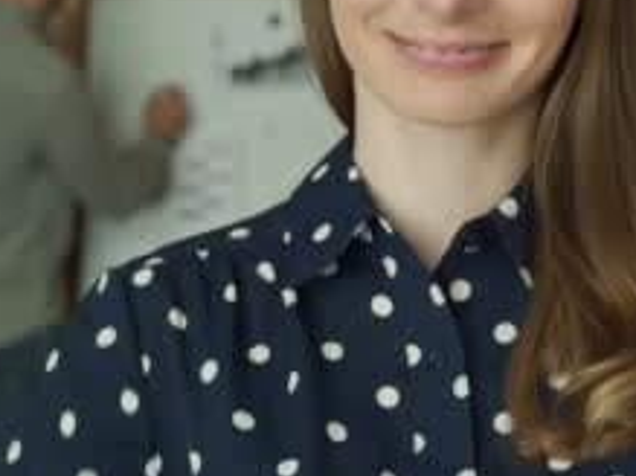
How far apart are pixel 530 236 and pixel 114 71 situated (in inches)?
141

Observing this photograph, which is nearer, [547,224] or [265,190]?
[547,224]

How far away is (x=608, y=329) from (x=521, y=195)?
12 cm

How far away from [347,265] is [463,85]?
153 mm

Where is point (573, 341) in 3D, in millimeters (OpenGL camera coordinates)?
(165, -67, -1389)

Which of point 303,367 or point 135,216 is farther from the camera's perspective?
point 135,216

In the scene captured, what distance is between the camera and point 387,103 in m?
1.40

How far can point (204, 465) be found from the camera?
134 cm

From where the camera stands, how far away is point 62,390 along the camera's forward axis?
4.44ft

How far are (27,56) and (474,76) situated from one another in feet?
10.3

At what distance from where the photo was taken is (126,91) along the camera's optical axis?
4963 millimetres

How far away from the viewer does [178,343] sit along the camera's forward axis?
4.49ft

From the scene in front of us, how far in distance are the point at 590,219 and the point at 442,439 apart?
0.18 metres

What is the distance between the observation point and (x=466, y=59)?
1.35 meters

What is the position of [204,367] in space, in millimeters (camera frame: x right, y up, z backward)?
(-71, -81, -1362)

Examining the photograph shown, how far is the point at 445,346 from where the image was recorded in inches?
54.8

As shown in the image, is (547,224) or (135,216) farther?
(135,216)

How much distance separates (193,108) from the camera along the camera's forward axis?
4.95m

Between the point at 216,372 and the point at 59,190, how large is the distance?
3.32 meters

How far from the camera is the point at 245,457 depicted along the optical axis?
4.39 ft

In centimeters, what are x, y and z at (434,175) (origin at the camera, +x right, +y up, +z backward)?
(8, 4, -144)
